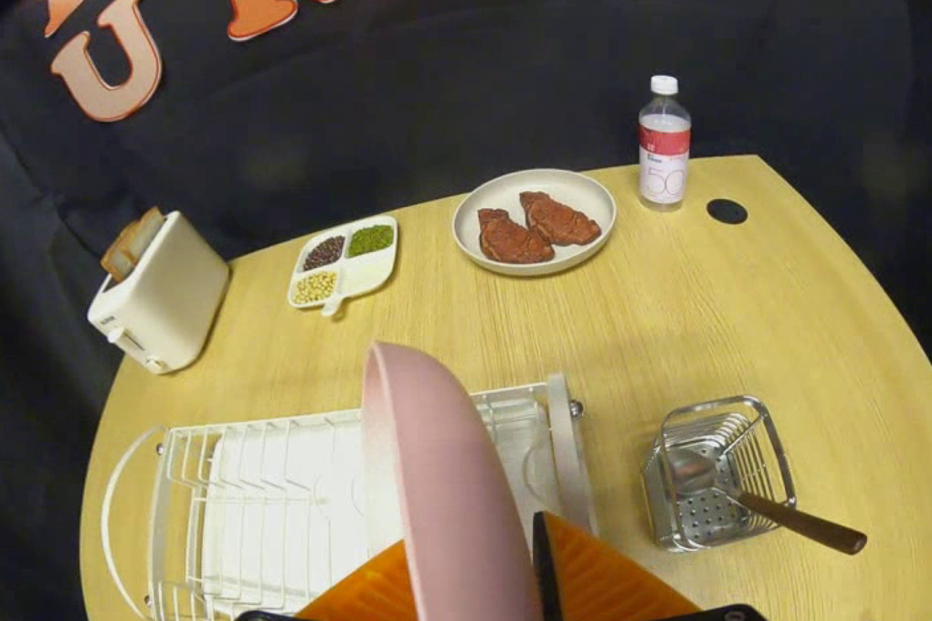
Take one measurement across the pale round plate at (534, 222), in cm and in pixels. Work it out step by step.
Physical span ≈ 19.5 cm
Edge pixels: (452, 229), (616, 216)
Span in pixels = √((616 − 452)² + (229 − 216)²) = 165 px
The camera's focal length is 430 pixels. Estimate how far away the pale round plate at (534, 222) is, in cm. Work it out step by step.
Depth = focal length × physical span / span in pixels = 430 × 19.5 / 165 = 50.8 cm
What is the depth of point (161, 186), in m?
0.577
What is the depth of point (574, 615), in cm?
7.7
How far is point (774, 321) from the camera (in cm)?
35.6
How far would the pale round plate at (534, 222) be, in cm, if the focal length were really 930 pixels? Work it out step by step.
Depth = focal length × physical span / span in pixels = 930 × 19.5 / 165 = 109.9 cm
